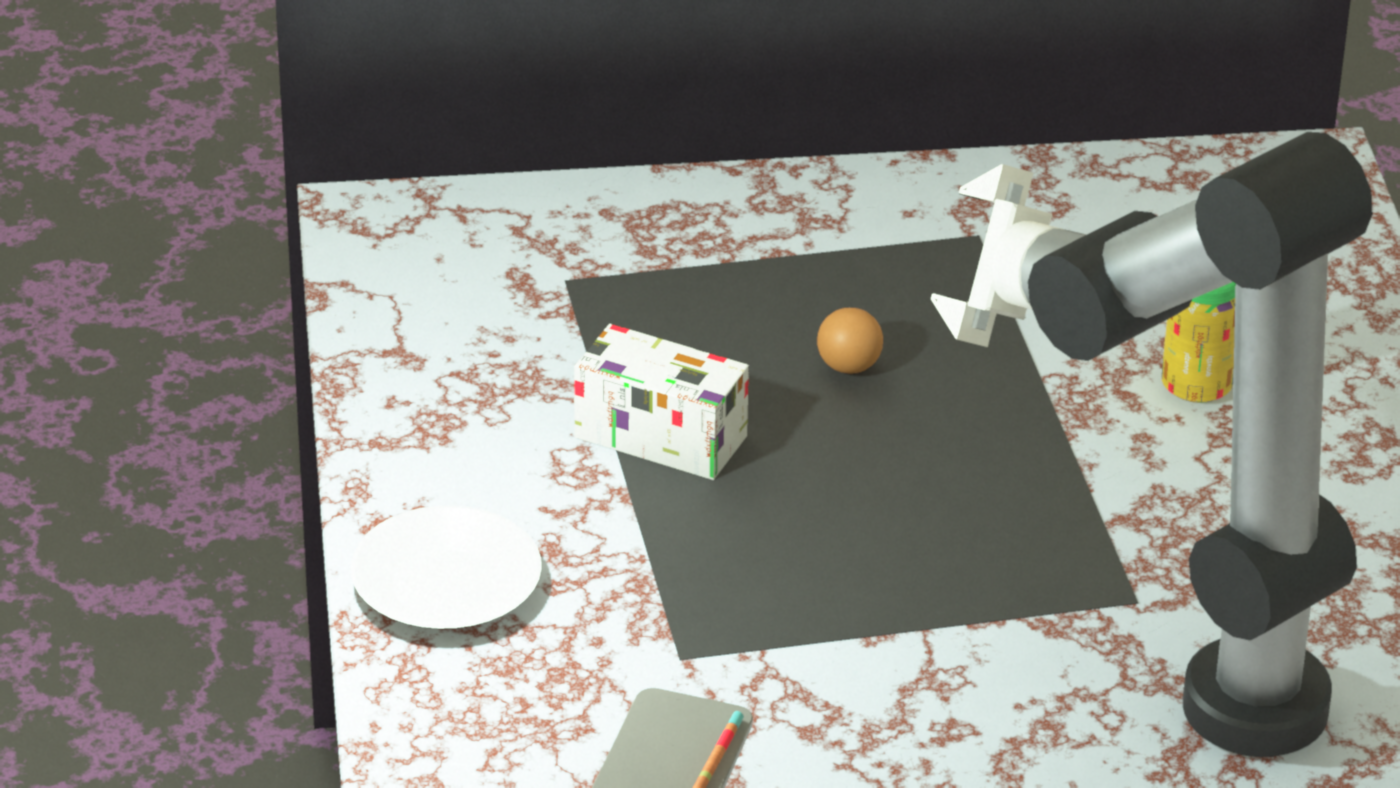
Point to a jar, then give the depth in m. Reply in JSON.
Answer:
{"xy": [1201, 347], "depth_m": 3.771}

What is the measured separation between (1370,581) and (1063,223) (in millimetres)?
545

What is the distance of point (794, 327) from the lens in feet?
12.76

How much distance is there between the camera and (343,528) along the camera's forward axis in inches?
144.26

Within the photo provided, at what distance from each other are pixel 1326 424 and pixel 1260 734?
439mm

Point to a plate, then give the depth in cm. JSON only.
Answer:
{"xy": [445, 566], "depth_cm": 362.1}

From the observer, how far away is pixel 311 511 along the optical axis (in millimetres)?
4446

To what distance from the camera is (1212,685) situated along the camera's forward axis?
3.47 meters

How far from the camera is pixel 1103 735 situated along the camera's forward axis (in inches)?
136.84

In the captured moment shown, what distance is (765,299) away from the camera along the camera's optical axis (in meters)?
3.92

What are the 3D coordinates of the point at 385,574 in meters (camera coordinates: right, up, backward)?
(-0.256, -0.147, -3.606)

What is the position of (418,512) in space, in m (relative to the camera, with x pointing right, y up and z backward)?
(-0.231, -0.097, -3.646)

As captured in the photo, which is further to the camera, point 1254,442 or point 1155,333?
point 1155,333

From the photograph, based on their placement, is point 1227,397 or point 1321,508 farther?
point 1227,397

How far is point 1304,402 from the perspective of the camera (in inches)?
129.56

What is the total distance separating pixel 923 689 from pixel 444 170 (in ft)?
3.04

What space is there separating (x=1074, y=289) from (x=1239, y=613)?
0.28 metres

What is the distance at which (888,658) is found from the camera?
139.55 inches

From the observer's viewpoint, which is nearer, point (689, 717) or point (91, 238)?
point (689, 717)
